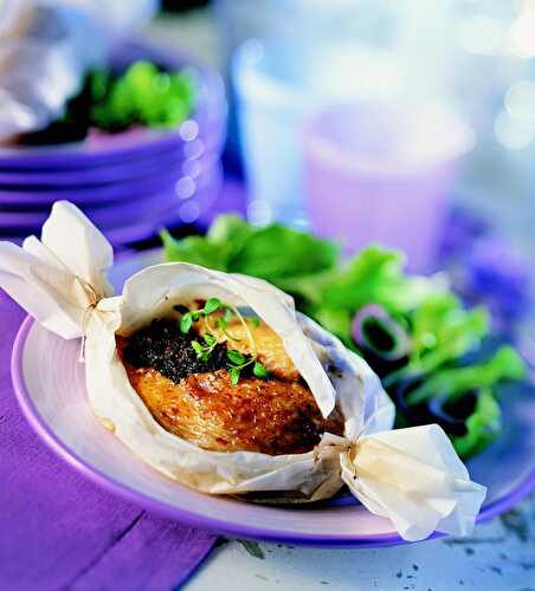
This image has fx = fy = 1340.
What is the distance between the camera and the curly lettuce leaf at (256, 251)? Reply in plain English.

Seen from the camera, the curly lettuce leaf at (256, 251) lies at a depth of 30 inches.

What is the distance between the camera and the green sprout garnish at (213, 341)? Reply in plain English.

Seen from the camera, the green sprout garnish at (213, 341) lies at a depth of 24 inches.

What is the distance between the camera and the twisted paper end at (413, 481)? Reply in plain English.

Seen from the camera, the twisted paper end at (413, 481) lies at a depth of 23 inches.

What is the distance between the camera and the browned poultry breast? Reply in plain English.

Seen from the camera, the browned poultry breast lies at a depth of 23 inches.

